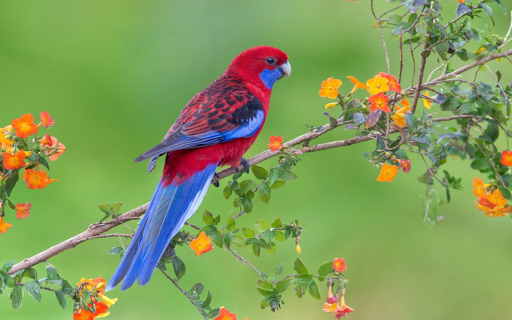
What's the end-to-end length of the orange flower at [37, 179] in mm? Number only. 37
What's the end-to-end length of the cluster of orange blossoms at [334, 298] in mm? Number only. 59
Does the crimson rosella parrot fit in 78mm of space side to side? nope
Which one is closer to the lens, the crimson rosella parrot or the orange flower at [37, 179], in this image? orange flower
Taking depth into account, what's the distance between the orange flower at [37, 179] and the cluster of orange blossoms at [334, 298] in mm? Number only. 318
